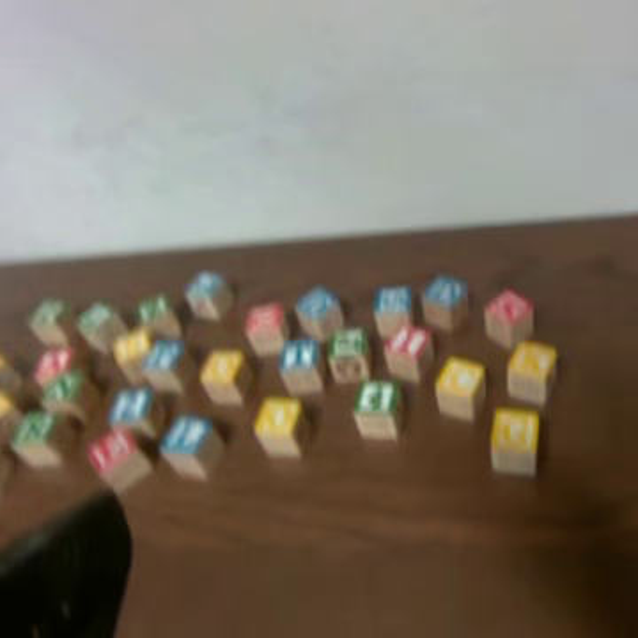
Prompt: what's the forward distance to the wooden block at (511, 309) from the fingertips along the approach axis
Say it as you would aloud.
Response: Thirty-six centimetres

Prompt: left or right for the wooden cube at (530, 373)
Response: Right

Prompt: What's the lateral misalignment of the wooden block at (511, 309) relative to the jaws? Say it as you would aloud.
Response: Eight centimetres right

